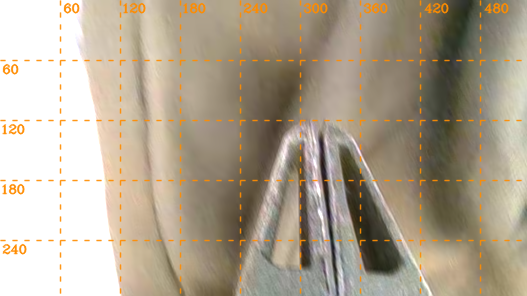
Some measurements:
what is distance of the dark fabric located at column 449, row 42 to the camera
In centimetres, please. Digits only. 15.7
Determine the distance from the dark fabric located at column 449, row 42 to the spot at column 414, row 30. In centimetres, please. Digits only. 1.4
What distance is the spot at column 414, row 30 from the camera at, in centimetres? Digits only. 15.8
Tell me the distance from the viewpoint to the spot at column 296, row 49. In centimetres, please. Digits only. 16.3
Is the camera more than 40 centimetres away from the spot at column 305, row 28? No
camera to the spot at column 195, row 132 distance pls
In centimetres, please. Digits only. 16.8
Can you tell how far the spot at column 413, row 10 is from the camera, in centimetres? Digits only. 15.6
